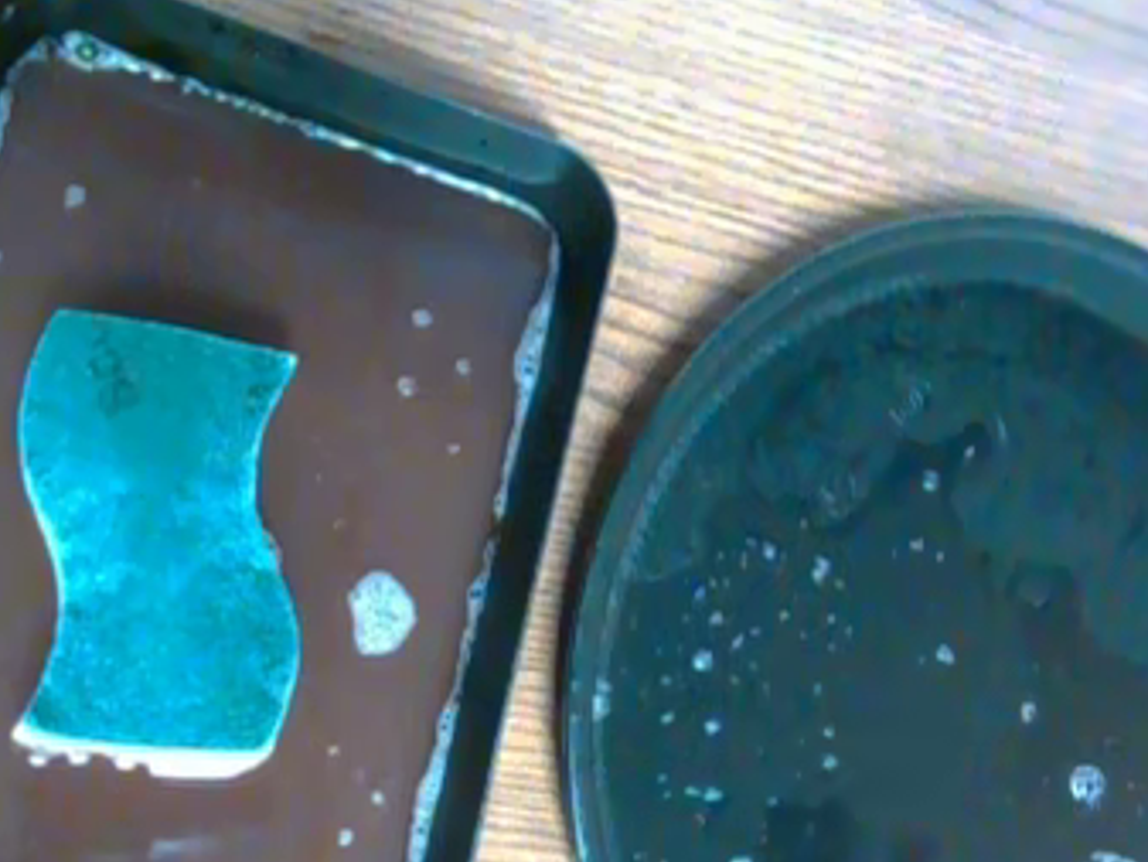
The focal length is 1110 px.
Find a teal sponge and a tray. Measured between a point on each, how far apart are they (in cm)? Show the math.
Teal sponge: at (158, 546), depth ≈ 30.0 cm
Tray: at (1033, 563), depth ≈ 40.1 cm
Gap across the image ≈ 29.4 cm
Depth gap = 40.1 - 30.0 = 10.1 cm
Straight-line distance = √(gap across the image² + depth gap²) = √(29.4² + 10.1²) = 31.1 cm
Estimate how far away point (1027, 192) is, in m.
0.421
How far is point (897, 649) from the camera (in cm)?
38.4
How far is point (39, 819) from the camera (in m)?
0.305
